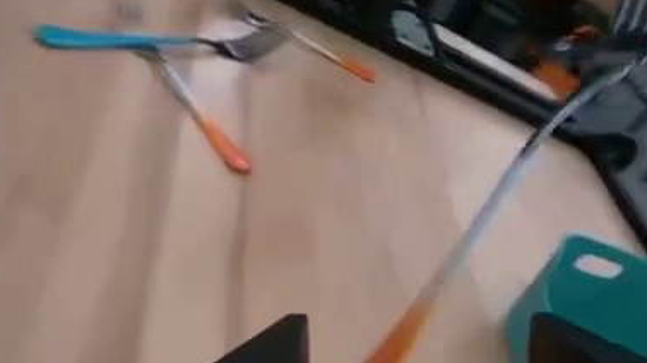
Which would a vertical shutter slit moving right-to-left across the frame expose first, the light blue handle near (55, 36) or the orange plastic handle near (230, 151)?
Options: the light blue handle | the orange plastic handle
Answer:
the orange plastic handle
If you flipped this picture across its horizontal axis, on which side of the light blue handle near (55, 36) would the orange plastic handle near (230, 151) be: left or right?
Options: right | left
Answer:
right
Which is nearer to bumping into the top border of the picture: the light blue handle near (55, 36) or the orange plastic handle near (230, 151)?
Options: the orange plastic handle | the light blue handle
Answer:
the light blue handle
